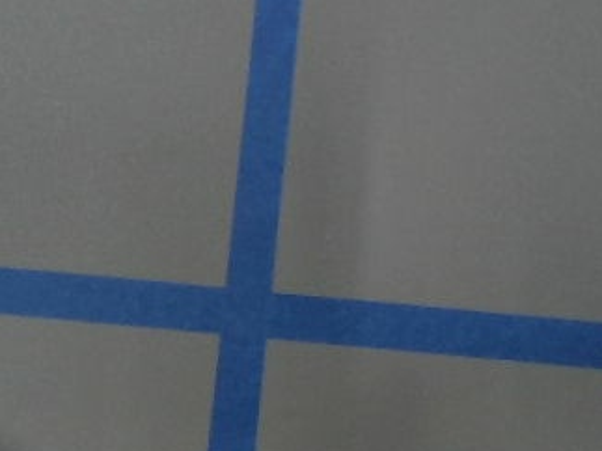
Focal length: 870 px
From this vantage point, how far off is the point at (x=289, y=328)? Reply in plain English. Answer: The point at (x=289, y=328) is at a depth of 18.6 cm.
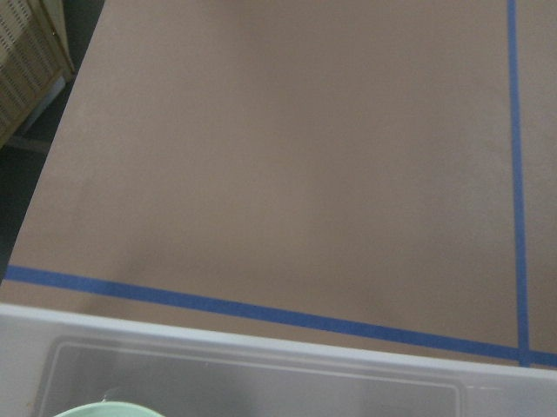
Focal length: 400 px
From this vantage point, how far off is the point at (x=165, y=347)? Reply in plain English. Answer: The point at (x=165, y=347) is at a depth of 27.9 cm.
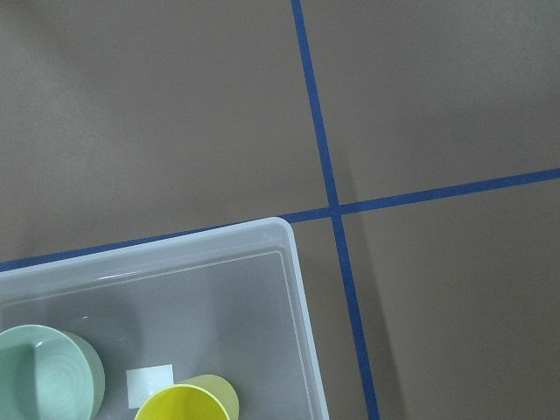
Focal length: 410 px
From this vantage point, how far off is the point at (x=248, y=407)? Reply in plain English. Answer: The point at (x=248, y=407) is at a depth of 37.5 cm.
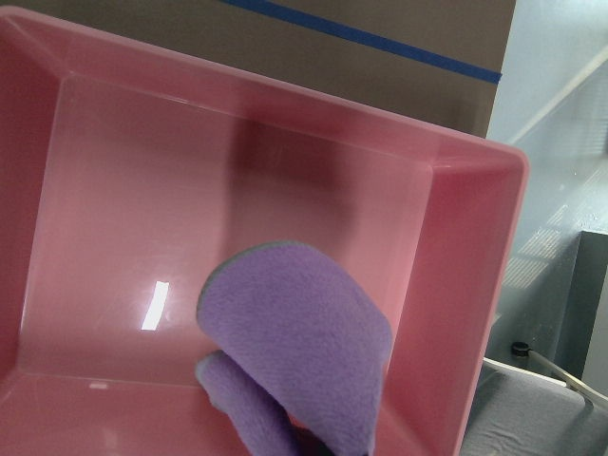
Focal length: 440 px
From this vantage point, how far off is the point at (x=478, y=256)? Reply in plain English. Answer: The point at (x=478, y=256) is at a depth of 33.0 cm.
